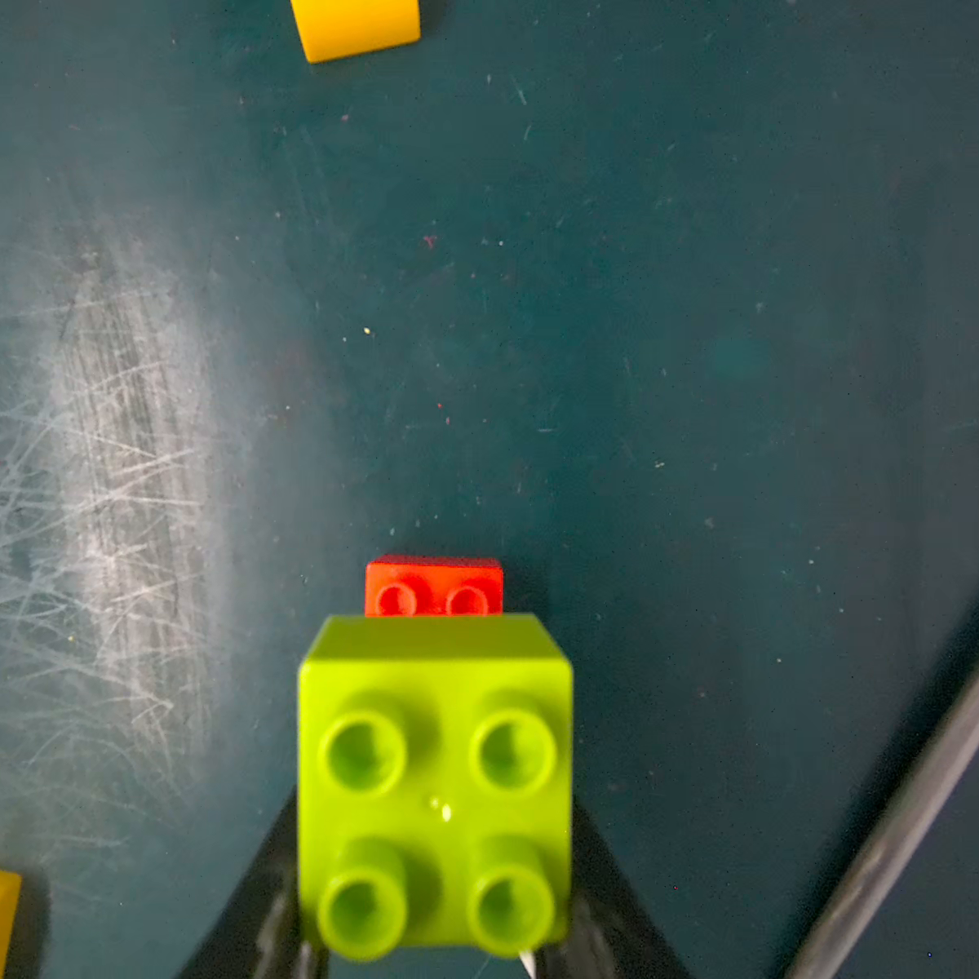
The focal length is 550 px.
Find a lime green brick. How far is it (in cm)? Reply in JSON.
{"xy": [433, 702], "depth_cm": 6.7}
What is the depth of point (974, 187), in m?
0.146
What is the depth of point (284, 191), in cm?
14.9
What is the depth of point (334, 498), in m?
0.146
